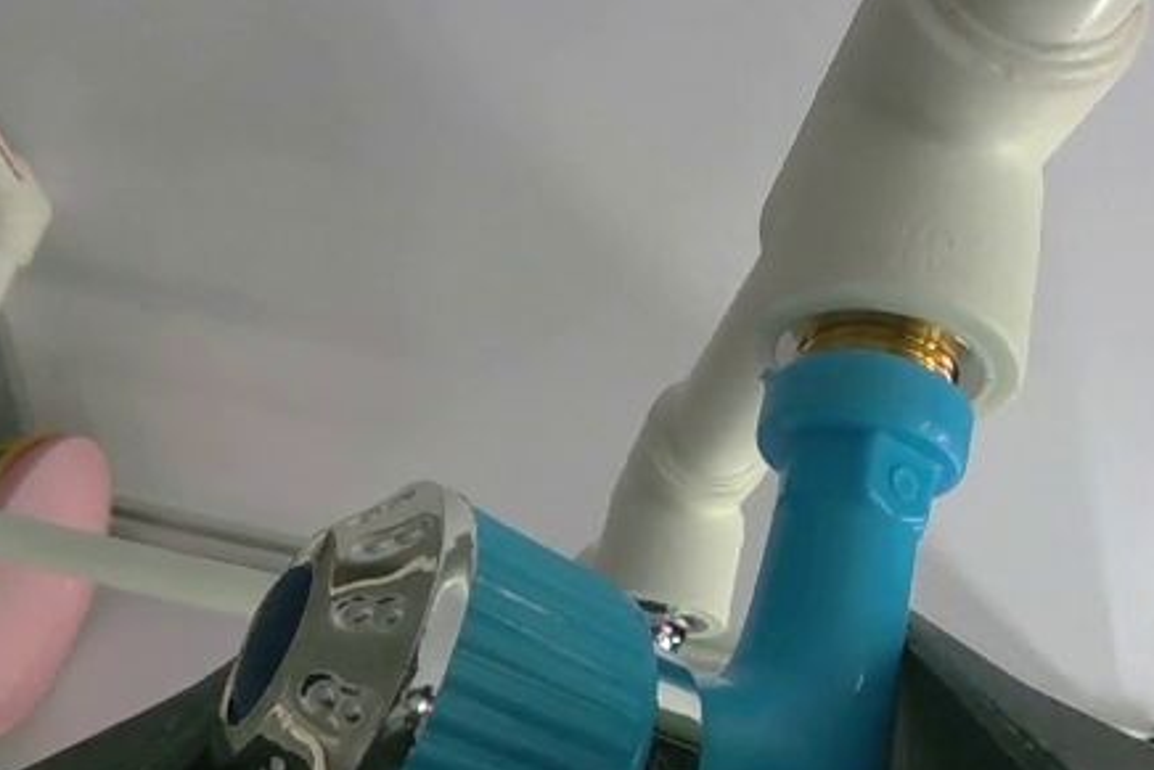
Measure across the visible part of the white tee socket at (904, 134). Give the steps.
Real size ≈ 3.2 cm
Edges: (817, 104), (1042, 182)
Size in pixels = sqrt((1042 - 817)^2 + (182 - 104)^2) = 238 px
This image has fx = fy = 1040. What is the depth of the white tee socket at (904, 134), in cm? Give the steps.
Distance from the camera = focal length * real size / size in pixels = 1040 * 3.2 / 238 = 14.0 cm
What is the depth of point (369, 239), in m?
0.621
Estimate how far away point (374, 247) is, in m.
0.624
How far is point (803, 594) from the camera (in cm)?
12.0
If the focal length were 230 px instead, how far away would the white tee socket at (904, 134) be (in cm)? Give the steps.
Distance from the camera = focal length * real size / size in pixels = 230 * 3.2 / 238 = 3.1 cm
